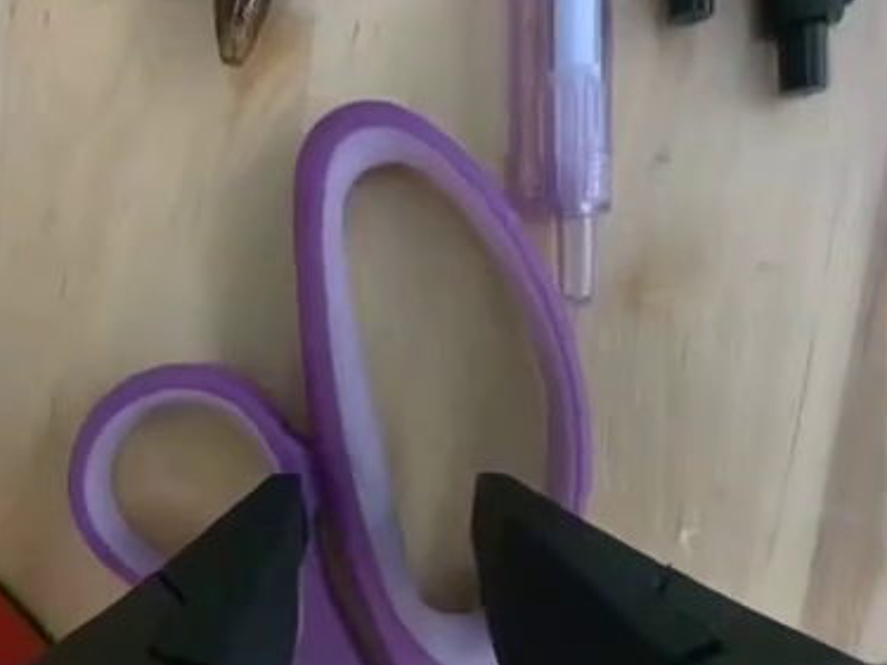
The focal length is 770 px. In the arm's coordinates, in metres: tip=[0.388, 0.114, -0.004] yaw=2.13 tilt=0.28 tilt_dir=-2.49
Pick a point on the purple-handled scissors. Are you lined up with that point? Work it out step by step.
Purple-handled scissors: pixel (339, 436)
Going straight down, the gripper lands at: (408, 520)
Error right in the picture ≈ -0.010 m
Error up in the picture ≈ 0.013 m
Picture right, in the arm's axes = (cos(yaw), sin(yaw)) = (cos(2.13), sin(2.13)) = (-0.531, 0.848)
Picture up, in the arm's axes = (-sin(yaw), cos(yaw)) = (-0.848, -0.531)
Move = error right × picture right + error up × picture up = -0.010 × (-0.531, 0.848) + 0.013 × (-0.848, -0.531) = (-0.006, -0.015) m
Target = tip + move = (0.388, 0.114) + (-0.006, -0.015) = (0.382, 0.099) m
Length of the move = √((-0.006)² + (-0.015)²) = 0.016 m
Lined up (within 0.02 m)? 0.016 < 0.02, so yes
